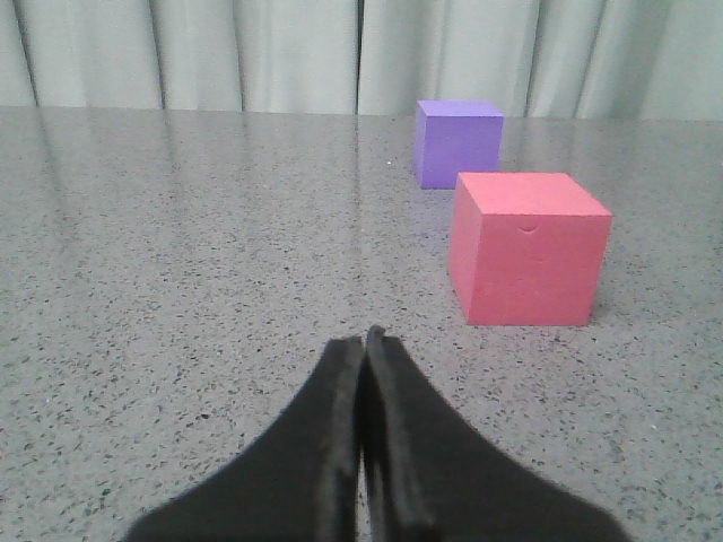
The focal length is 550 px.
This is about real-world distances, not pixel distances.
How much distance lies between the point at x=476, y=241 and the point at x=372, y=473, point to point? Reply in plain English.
I'd say 179 mm.

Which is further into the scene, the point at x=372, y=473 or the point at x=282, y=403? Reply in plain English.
My answer is the point at x=282, y=403.

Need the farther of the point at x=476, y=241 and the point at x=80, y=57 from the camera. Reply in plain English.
The farther one is the point at x=80, y=57.

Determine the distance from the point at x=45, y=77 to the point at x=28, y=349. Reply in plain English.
Somewhere around 546 mm.

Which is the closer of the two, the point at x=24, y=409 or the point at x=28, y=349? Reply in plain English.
The point at x=24, y=409 is nearer the lens.

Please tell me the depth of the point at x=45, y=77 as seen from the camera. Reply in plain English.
I'd estimate 677 mm.

